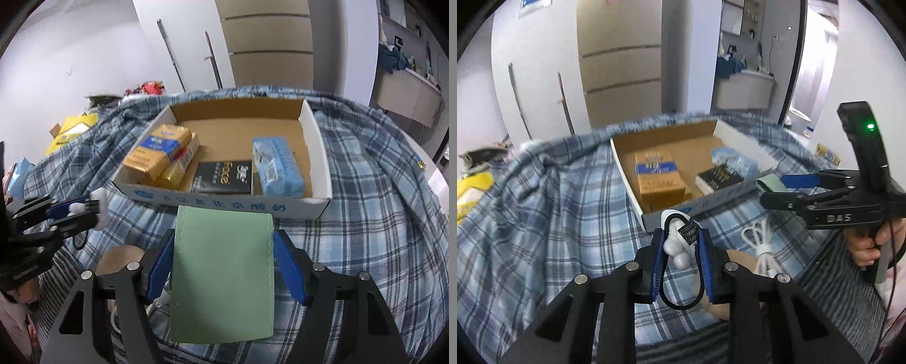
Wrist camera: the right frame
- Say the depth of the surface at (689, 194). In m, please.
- Approximately 0.229 metres
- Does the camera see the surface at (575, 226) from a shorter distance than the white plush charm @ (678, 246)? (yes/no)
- No
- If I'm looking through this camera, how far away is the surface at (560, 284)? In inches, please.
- Approximately 5.6 inches
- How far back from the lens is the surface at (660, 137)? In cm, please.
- Approximately 33.2 centimetres
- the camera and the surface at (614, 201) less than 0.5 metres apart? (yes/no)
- Yes
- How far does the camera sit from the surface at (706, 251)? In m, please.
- Approximately 0.093 metres
